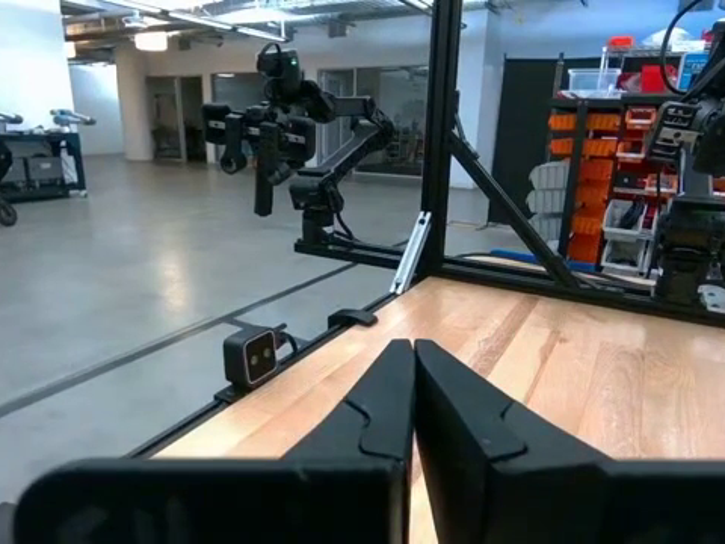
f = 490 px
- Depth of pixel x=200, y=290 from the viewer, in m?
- Approximately 3.19 meters.
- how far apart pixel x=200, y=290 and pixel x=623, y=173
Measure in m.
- Approximately 2.55 meters.
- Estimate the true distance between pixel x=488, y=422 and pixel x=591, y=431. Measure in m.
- Approximately 0.41 meters.
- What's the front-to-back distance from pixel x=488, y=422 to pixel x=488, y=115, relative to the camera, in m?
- Approximately 5.25 meters.
